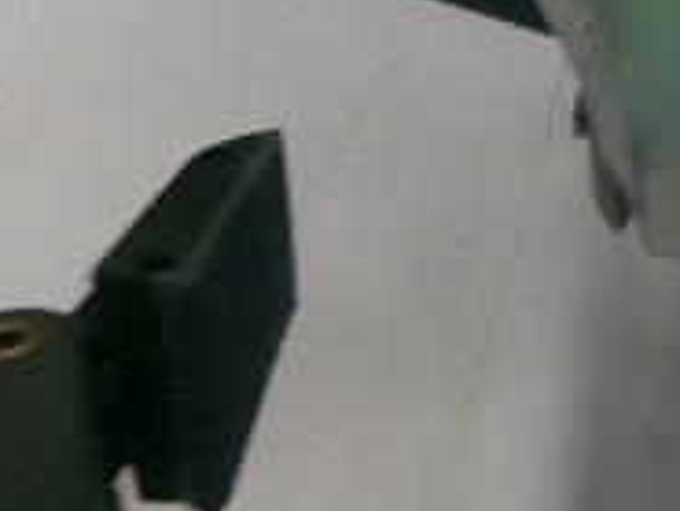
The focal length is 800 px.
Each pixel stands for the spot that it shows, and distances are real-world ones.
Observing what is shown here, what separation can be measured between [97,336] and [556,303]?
0.900 ft

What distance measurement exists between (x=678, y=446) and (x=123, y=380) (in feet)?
0.845

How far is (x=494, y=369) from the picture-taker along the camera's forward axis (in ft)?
0.984

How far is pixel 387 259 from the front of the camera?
0.335 m

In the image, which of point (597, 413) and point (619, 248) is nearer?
point (597, 413)

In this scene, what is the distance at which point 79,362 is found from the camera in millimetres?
78

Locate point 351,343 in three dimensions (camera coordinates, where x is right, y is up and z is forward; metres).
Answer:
(0.005, -0.033, 0.299)

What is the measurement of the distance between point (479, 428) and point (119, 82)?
23.8 cm

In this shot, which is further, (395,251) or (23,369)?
(395,251)

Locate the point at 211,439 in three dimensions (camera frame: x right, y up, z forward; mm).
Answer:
(-13, -20, 88)

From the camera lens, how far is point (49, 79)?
1.280ft

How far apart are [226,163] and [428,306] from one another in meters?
0.223

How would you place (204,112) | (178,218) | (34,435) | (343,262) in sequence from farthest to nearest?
1. (204,112)
2. (343,262)
3. (178,218)
4. (34,435)

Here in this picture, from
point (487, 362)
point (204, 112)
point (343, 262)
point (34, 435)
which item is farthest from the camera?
point (204, 112)

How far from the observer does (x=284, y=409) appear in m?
0.274

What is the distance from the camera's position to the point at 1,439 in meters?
0.068

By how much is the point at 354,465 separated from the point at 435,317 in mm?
76

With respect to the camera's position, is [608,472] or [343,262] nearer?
[608,472]

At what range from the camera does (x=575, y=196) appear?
0.388 meters

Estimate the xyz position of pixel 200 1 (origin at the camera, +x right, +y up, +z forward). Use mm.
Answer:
(-75, 142, 464)

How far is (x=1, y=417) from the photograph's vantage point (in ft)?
0.232

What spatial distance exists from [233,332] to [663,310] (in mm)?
292

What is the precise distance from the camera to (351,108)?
16.23 inches
